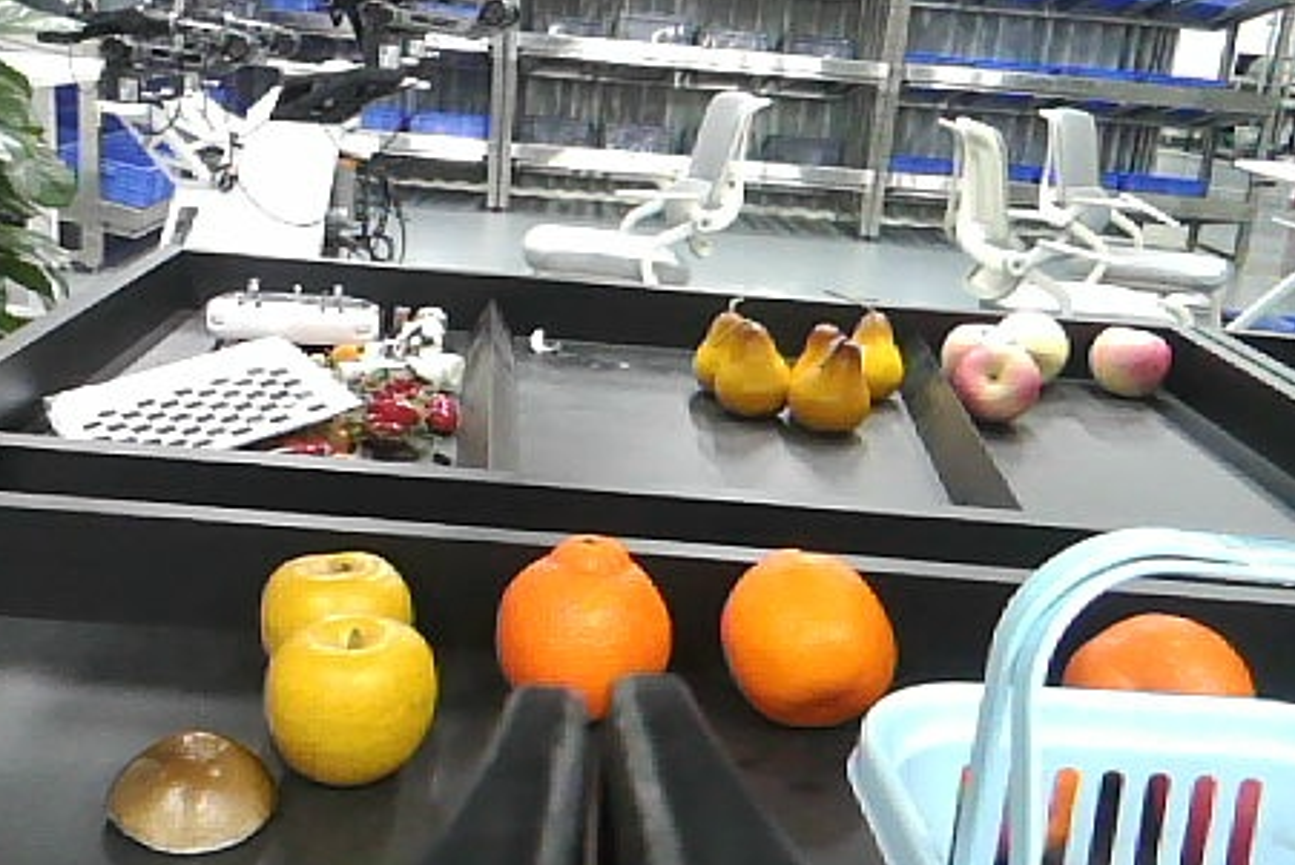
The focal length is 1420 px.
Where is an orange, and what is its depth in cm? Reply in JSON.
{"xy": [805, 627], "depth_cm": 73.7}
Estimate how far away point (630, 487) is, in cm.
92.8
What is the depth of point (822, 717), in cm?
75.4
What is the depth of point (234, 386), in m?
1.158
